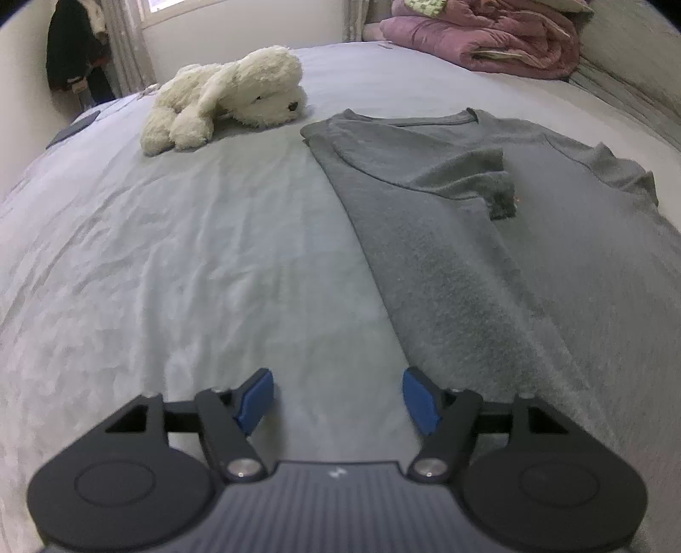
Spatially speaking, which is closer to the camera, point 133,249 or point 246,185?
point 133,249

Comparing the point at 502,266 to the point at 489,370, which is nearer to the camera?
the point at 489,370

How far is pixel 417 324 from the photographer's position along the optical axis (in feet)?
0.578

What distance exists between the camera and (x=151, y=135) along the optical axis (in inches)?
15.13

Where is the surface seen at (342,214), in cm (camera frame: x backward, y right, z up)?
(-24.7, 0.6, 7.0)

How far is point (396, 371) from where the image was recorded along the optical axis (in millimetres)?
162

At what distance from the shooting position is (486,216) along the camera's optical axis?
212mm

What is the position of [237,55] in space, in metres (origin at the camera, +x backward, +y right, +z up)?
(-1.648, -0.677, 1.715)

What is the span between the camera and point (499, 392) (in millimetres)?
141

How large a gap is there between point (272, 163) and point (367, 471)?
0.322 m

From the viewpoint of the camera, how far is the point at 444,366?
0.158m

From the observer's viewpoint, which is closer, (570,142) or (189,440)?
(189,440)

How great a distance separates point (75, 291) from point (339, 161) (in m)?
0.283

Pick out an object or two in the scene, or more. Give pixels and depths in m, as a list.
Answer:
- white plush dog (230,98): 0.357 m
- grey bedsheet (170,255): 0.237 m
- grey T-shirt (468,255): 0.202 m

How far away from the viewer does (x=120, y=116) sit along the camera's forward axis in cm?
70.6

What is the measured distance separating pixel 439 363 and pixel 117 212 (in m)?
0.360

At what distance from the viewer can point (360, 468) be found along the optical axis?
0.063 metres

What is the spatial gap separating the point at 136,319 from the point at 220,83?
13.21 inches
